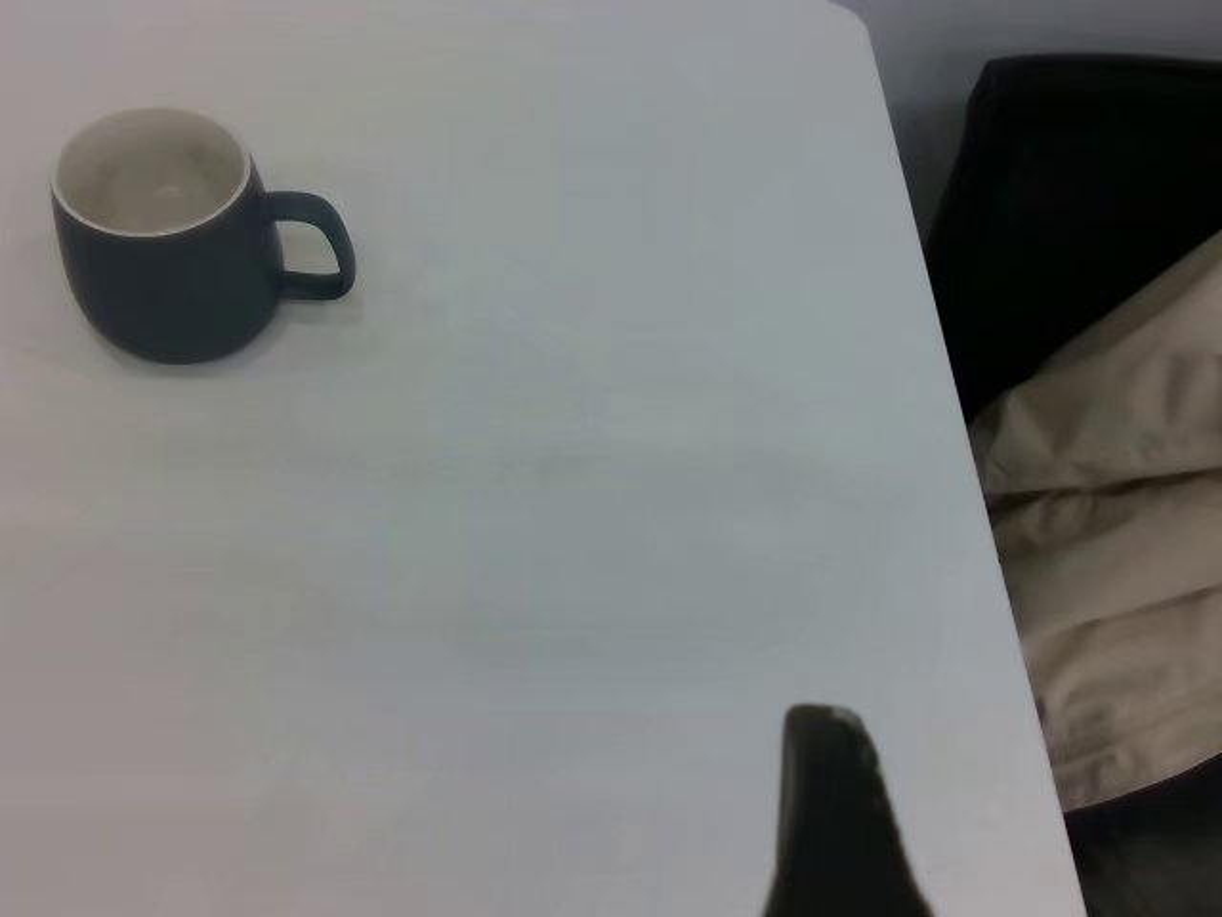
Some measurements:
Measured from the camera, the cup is 503 millimetres away.
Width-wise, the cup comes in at 97 millimetres.
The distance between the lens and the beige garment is 665 millimetres.
